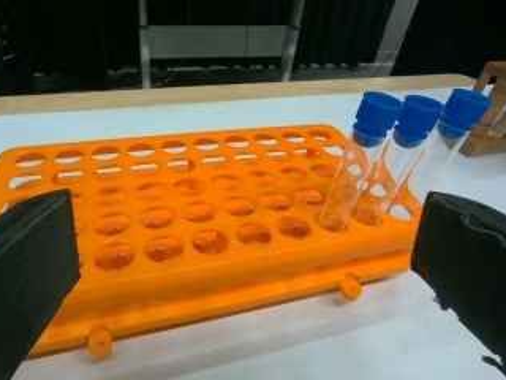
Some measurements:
est. length of the blue-capped test tube at [380, 106]: 7 centimetres
camera depth of the orange rack: 18 centimetres
estimated depth of the blue-capped test tube at [380, 106]: 14 centimetres
the blue-capped test tube at [380, 106] distance from the orange rack at [206, 246]: 10 centimetres
